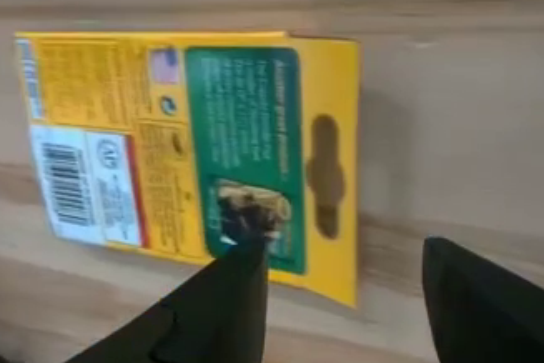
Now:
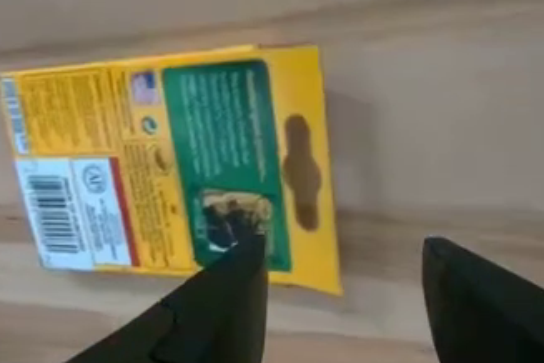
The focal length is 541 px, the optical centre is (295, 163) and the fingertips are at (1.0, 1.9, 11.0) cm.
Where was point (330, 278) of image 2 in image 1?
[345, 289]
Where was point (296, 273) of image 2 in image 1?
[310, 278]
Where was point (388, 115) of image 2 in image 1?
[427, 122]
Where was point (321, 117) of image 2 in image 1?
[352, 120]
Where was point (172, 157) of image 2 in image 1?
[189, 142]
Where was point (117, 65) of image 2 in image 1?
[137, 38]
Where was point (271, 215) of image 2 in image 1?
[289, 216]
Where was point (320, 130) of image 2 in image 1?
[349, 134]
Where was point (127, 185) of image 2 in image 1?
[141, 165]
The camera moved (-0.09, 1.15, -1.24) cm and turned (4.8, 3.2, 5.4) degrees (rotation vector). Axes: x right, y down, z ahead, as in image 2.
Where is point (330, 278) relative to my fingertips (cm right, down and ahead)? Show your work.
In image 1: (345, 289)
Lens distortion: small
Corrected for the turn = (345, 289) rotated by (-4.8, -3.2, -5.4) degrees = (329, 333)
Shift in y = 333 - 278 = 55 px
Pixels from centre = 333 - 163 = 170 px
Depth = (focal length × move down - pixels from centre × move ahead) / shift = (541 × 1.15 - 170 × (-1.24)) / 55 = (622.15 - (-210.8)) / 55 = 832.95 / 55 = 15.1 cm
Right of the camera = (x - centre x) × depth / focal length = (330 - 295) × 15.1 / 541 = 1.0 cm
Down from the camera = (y - centre y) × depth / focal length = (278 - 163) × 15.1 / 541 = 3.2 cm
Offset = (right, down, depth) - fingertips = (1.0, 3.2, 15.1) - (1.0, 1.9, 11.0) = (0.0, 1.3, 4.1) cm
Between the fingers? no
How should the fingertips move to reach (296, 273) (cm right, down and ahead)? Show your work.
In image 1: (310, 278)
Lens distortion: small
Corrected for the turn = (310, 278) rotated by (-4.8, -3.2, -5.4) degrees = (293, 326)
Shift in y = 326 - 273 = 53 px
Pixels from centre = 326 - 163 = 163 px
Depth = (focal length × move down - pixels from centre × move ahead) / shift = (541 × 1.15 - 163 × (-1.24)) / 53 = (622.15 - (-202.12)) / 53 = 824.27 / 53 = 15.6 cm
Right of the camera = (x - centre x) × depth / focal length = (296 - 295) × 15.6 / 541 = 0.0 cm
Down from the camera = (y - centre y) × depth / focal length = (273 - 163) × 15.6 / 541 = 3.2 cm
Offset = (right, down, depth) - fingertips = (0.0, 3.2, 15.6) - (1.0, 1.9, 11.0) = (-1.0, 1.3, 4.6) cm
Between the fingers? no
